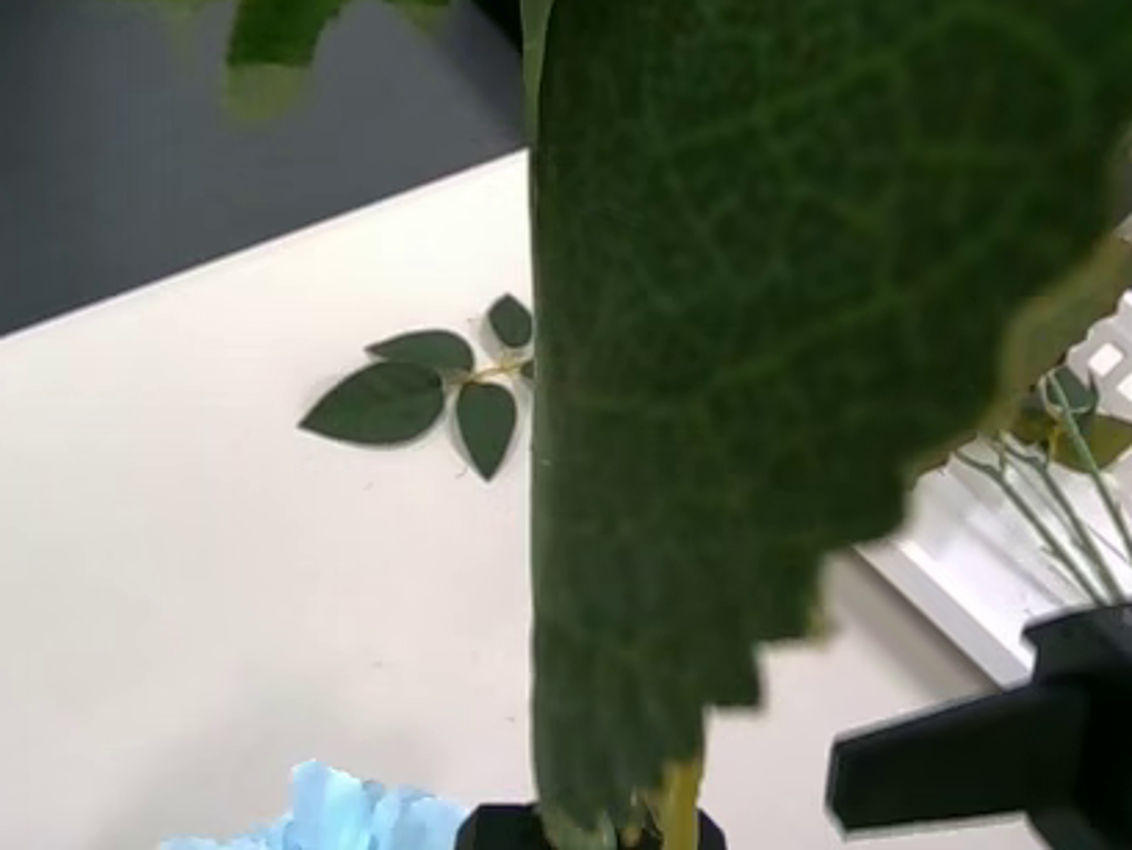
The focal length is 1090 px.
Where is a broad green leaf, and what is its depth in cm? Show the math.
Location: (380, 402)
Edges: (319, 402), (444, 402)
Span in pixels = 444 - 319 = 125 px
Real span ≈ 6.4 cm
Distance from the camera = focal length × real span / span in pixels = 1090 × 6.4 / 125 = 55.8 cm
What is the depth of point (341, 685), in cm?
45.1
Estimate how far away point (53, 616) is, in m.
0.423
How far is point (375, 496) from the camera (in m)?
0.518
